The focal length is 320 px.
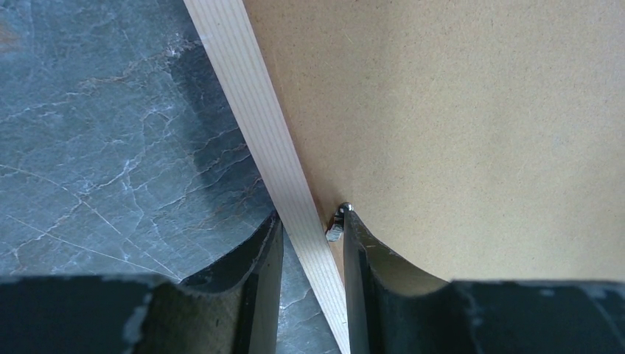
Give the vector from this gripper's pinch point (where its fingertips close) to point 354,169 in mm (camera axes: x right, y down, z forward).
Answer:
(19, -22, 1)

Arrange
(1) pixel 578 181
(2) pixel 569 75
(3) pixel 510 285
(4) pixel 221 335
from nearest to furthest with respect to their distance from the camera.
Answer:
(3) pixel 510 285, (4) pixel 221 335, (2) pixel 569 75, (1) pixel 578 181

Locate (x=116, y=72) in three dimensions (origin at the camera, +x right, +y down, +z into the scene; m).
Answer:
(-0.069, -0.036, 0.108)

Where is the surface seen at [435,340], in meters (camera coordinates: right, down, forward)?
(0.015, 0.021, 0.041)

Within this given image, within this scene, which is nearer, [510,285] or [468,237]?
[510,285]

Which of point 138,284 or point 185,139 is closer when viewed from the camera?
point 138,284

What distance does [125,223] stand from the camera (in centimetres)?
13.8

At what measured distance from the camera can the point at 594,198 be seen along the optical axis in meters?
0.19

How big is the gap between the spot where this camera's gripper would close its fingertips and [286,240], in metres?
0.03

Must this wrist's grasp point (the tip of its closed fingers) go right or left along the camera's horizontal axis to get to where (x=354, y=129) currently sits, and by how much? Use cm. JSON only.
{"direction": "right", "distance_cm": 1.8}

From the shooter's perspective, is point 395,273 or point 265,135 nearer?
point 395,273

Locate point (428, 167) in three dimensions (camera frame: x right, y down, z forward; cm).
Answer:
(5.5, -0.5, 15.9)

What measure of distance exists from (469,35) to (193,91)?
11.0 centimetres

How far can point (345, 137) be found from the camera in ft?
0.46

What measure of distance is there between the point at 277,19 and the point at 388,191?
0.09 m

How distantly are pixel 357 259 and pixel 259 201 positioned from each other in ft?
0.23

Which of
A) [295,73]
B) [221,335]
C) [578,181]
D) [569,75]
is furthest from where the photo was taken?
[578,181]

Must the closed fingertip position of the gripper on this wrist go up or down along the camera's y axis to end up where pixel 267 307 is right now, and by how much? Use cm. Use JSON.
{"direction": "down", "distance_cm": 1.9}

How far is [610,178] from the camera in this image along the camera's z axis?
186mm

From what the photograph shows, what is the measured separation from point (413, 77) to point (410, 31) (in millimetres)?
18

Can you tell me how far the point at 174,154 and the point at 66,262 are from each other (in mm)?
73

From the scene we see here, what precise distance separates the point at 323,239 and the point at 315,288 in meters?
0.04

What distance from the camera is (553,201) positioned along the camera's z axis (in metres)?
0.19

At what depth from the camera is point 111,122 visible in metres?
0.12

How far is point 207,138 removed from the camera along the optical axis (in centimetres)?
12.8

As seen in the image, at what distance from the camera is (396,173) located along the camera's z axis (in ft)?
0.51

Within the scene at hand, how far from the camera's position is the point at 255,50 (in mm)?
109
